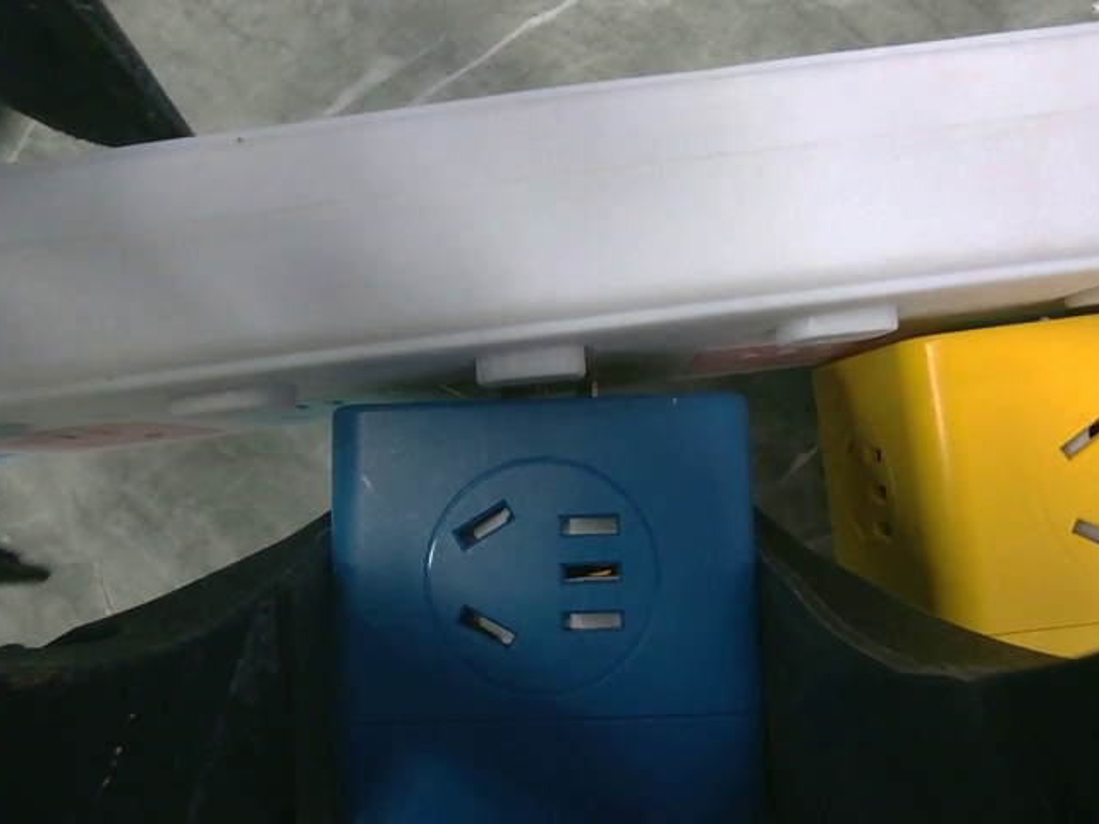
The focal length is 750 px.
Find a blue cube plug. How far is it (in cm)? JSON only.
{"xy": [546, 699], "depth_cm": 9.7}
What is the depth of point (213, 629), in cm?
7.5
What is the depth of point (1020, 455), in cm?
10.5
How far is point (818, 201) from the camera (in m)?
0.086
